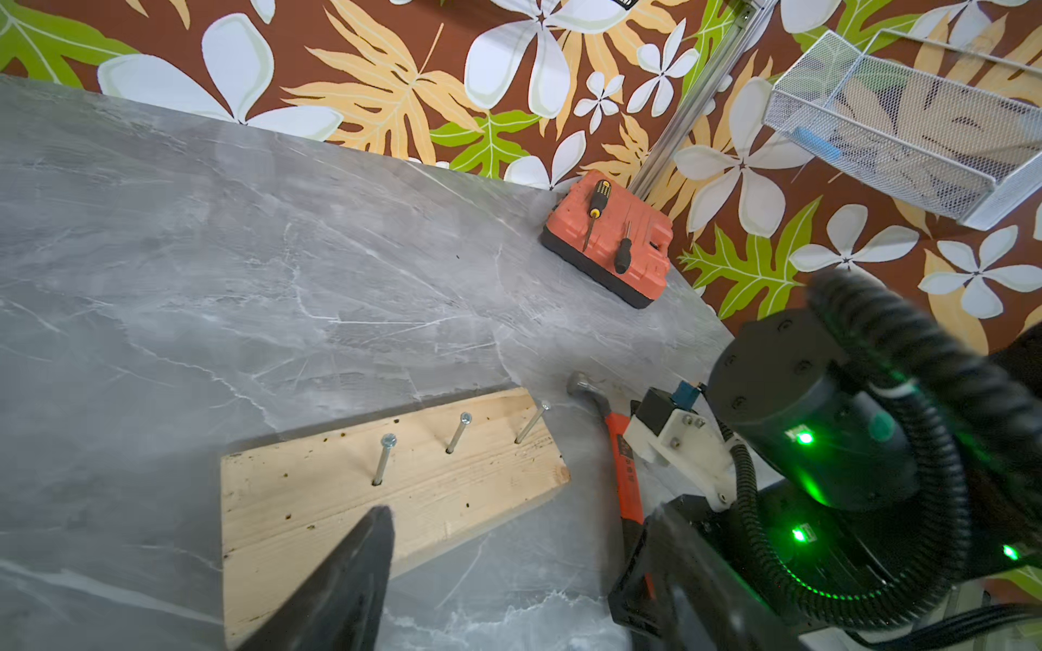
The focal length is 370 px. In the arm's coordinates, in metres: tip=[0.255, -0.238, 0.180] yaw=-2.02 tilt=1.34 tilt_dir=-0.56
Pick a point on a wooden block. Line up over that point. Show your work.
Wooden block: pixel (406, 508)
Spot straight below the gripper: below the picture
Error right in the picture ≈ -0.010 m
Error up in the picture ≈ 0.054 m
Picture right, in the arm's axes = (cos(yaw), sin(yaw)) = (cos(-2.02), sin(-2.02)) = (-0.434, -0.901)
Picture up, in the arm's axes = (-sin(yaw), cos(yaw)) = (0.901, -0.434)
Move = error right × picture right + error up × picture up = -0.010 × (-0.434, -0.901) + 0.054 × (0.901, -0.434) = (0.053, -0.014) m
New position = tip + move = (0.255, -0.238) + (0.053, -0.014) = (0.308, -0.252) m
Distance to move = √(0.053² + (-0.014)²) = 0.055 m
Lined up to begin with (within 0.02 m)? 0.055 ≥ 0.02, so no
